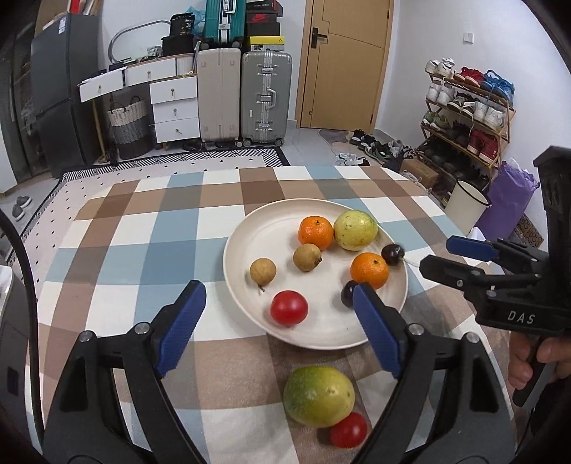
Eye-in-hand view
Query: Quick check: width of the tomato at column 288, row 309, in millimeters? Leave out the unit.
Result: 35
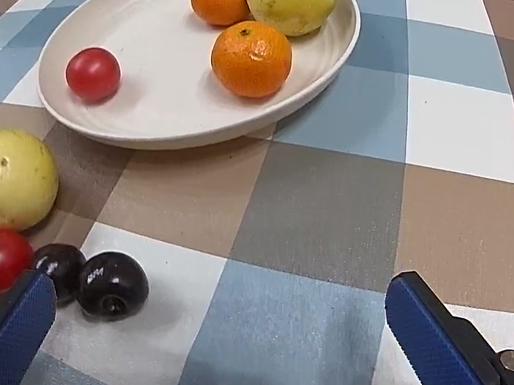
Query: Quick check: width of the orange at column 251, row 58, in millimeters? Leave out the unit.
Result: 43
